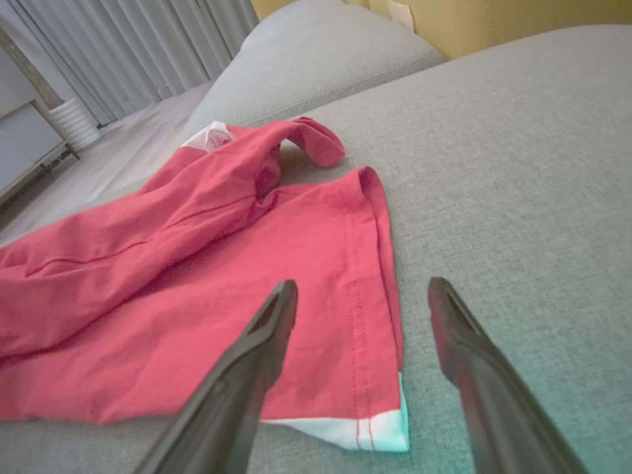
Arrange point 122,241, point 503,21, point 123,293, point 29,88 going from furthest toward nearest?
point 29,88 > point 503,21 > point 122,241 > point 123,293

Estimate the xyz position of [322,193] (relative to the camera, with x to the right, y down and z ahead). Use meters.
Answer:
(0.004, -0.026, 0.203)

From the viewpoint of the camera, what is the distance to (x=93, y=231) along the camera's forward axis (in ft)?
0.714

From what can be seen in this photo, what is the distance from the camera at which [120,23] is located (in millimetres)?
3261

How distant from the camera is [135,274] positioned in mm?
194

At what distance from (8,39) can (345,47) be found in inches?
134.38

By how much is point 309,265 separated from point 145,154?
2338 millimetres

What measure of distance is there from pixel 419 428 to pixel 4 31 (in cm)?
401.3

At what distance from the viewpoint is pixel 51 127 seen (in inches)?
106.76

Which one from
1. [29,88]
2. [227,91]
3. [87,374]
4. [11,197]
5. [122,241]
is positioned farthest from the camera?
[29,88]

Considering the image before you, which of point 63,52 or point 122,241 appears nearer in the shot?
point 122,241

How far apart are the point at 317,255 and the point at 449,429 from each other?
10.5 centimetres

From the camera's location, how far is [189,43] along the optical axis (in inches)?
133.87

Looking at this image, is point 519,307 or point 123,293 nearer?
point 519,307

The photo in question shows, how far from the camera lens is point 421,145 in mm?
231

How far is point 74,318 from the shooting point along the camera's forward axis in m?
0.188

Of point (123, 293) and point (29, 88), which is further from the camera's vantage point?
point (29, 88)

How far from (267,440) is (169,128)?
2.701 metres

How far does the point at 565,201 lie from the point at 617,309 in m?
0.063

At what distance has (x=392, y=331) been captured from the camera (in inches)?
5.22

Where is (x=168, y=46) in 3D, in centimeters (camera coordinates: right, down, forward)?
(-138.4, -180.6, 337.5)

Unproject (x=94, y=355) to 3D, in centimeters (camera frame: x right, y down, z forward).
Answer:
(-11.2, 6.0, 17.2)

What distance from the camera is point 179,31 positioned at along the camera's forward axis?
331.5 centimetres
